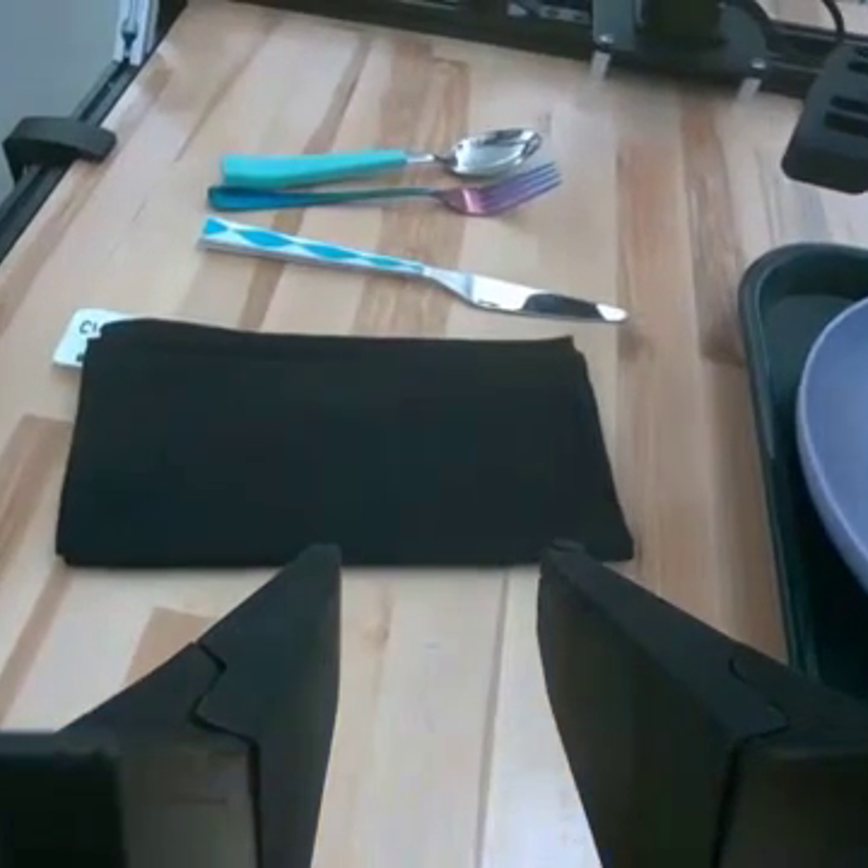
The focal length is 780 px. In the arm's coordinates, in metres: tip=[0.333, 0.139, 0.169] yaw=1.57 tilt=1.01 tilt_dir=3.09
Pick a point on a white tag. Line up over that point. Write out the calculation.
White tag: pixel (90, 317)
Where the gripper would land: (347, 833)
Offset right in the picture: about -0.129 m
Offset up in the picture: about 0.225 m
Picture right, in the arm's axes = (cos(yaw), sin(yaw)) = (cos(1.57), sin(1.57)) = (0.001, 1.000)
Picture up, in the arm's axes = (-sin(yaw), cos(yaw)) = (-1.000, 0.001)
Move = offset right * picture right + offset up * picture up = -0.129 * (0.001, 1.000) + 0.225 * (-1.000, 0.001) = (-0.225, -0.129) m
Goal = tip + move = (0.333, 0.139) + (-0.225, -0.129) = (0.108, 0.010) m
Distance to move = sqrt((-0.225)^2 + (-0.129)^2) = 0.259 m
Lined up already (within 0.02 m)? 0.259 >= 0.02, so no
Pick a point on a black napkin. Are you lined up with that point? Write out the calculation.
Black napkin: pixel (396, 447)
Where the gripper would land: (347, 833)
Offset right in the picture: about 0.019 m
Offset up in the picture: about 0.154 m
Picture right, in the arm's axes = (cos(yaw), sin(yaw)) = (cos(1.57), sin(1.57)) = (0.001, 1.000)
Picture up, in the arm's axes = (-sin(yaw), cos(yaw)) = (-1.000, 0.001)
Move = offset right * picture right + offset up * picture up = 0.019 * (0.001, 1.000) + 0.154 * (-1.000, 0.001) = (-0.154, 0.019) m
Goal = tip + move = (0.333, 0.139) + (-0.154, 0.019) = (0.179, 0.158) m
Distance to move = sqrt((-0.154)^2 + 0.019^2) = 0.155 m
Lined up (within 0.02 m)? 0.155 >= 0.02, so no
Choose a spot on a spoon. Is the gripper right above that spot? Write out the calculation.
Spoon: pixel (493, 153)
Where the gripper would land: (347, 833)
Offset right in the picture: about 0.080 m
Offset up in the picture: about 0.365 m
Picture right, in the arm's axes = (cos(yaw), sin(yaw)) = (cos(1.57), sin(1.57)) = (0.001, 1.000)
Picture up, in the arm's axes = (-sin(yaw), cos(yaw)) = (-1.000, 0.001)
Move = offset right * picture right + offset up * picture up = 0.080 * (0.001, 1.000) + 0.365 * (-1.000, 0.001) = (-0.365, 0.080) m
Goal = tip + move = (0.333, 0.139) + (-0.365, 0.080) = (-0.032, 0.219) m
Distance to move = sqrt((-0.365)^2 + 0.080^2) = 0.374 m
Lined up (within 0.02 m)? 0.374 >= 0.02, so no
